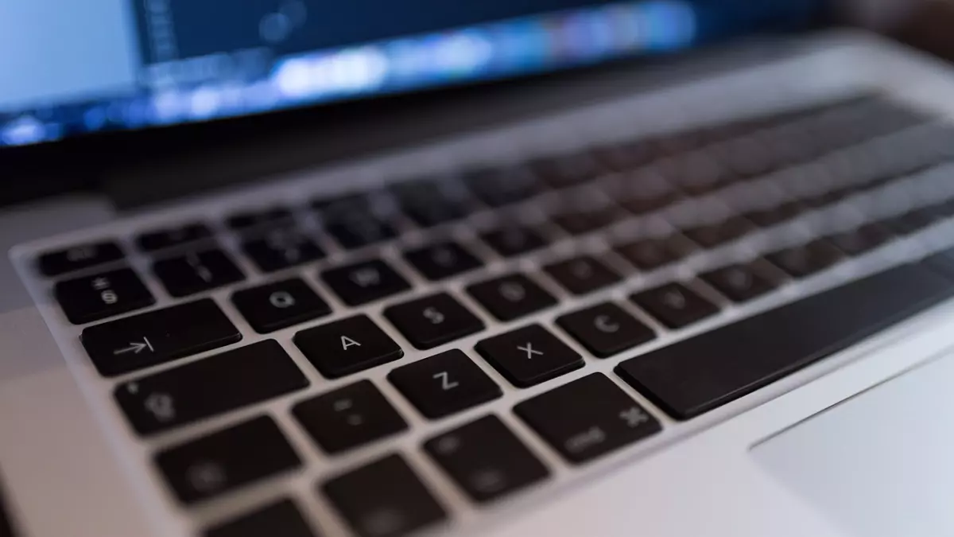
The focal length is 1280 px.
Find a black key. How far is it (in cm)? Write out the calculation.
Pixel: (208, 387)
Edge pixels: (124, 410), (294, 364)
Size in the image = √((294 - 124)² + (410 - 364)²) = 176 px
Actual size ≈ 2.6 cm
Depth = focal length · actual size / size in the image = 1280 · 2.6 / 176 = 18.9 cm
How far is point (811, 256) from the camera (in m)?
0.238
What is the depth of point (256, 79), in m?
0.254
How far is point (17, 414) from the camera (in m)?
0.184
